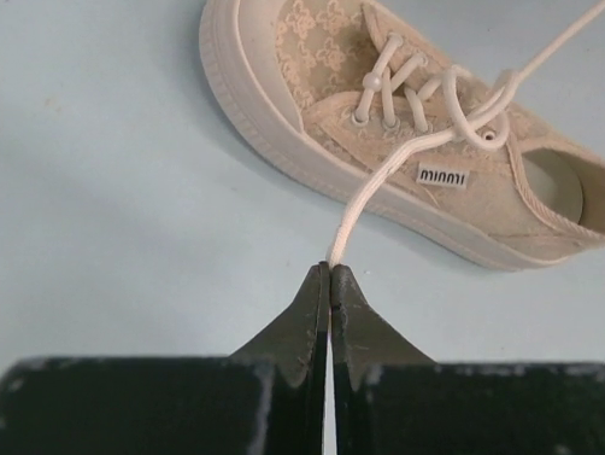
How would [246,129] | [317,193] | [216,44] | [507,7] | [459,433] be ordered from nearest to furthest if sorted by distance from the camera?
[459,433]
[216,44]
[246,129]
[317,193]
[507,7]

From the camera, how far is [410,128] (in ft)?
0.74

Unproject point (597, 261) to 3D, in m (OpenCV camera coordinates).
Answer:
(0.217, 0.025, 0.331)

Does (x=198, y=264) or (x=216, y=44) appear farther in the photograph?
(x=198, y=264)

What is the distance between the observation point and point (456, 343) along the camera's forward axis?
11.76 inches

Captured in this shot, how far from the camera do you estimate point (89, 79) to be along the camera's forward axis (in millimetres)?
240

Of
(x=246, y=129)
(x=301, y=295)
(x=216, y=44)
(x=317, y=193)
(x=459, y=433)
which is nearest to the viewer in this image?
(x=459, y=433)

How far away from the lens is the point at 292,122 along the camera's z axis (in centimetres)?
22.2

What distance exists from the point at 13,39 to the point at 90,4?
0.130 ft

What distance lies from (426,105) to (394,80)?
19mm

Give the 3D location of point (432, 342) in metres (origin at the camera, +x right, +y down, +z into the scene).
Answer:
(0.082, 0.072, 0.294)

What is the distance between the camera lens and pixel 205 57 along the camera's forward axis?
0.23m

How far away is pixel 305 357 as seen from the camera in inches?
3.14

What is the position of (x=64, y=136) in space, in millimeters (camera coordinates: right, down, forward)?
(-116, -44, 237)

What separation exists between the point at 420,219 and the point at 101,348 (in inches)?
7.04

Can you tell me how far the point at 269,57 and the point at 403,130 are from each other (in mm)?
72

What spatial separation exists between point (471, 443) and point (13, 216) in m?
0.25

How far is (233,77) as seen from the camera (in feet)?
0.73

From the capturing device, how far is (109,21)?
0.24 m

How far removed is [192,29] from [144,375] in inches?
9.92

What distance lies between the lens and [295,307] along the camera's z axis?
4.28 inches

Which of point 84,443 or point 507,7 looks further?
point 507,7

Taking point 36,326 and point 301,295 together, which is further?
point 36,326
